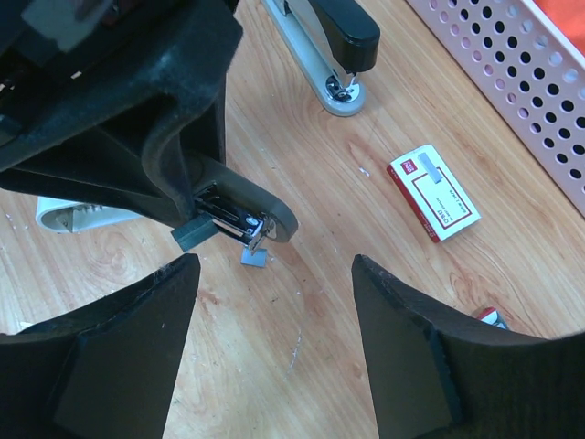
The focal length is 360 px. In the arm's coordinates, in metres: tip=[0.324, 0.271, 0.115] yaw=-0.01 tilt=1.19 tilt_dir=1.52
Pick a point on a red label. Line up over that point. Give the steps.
Red label: pixel (409, 166)
Spot straight below the gripper: (264, 291)
Offset right in the image ≈ 0.105 m
Offset up in the image ≈ 0.091 m
Image right, in the arm's axes = (cos(yaw), sin(yaw)) = (cos(-0.01), sin(-0.01)) = (1.000, -0.010)
Image up, in the arm's axes = (-sin(yaw), cos(yaw)) = (0.010, 1.000)
Move = offset right × image right + offset up × image up = 0.105 × (1.000, -0.010) + 0.091 × (0.010, 1.000) = (0.106, 0.090) m
Target = tip + move = (0.324, 0.271) + (0.106, 0.090) = (0.430, 0.361) m
Distance to move = √(0.106² + 0.090²) = 0.139 m
Already lined up (within 0.02 m)? 0.139 ≥ 0.02, so no
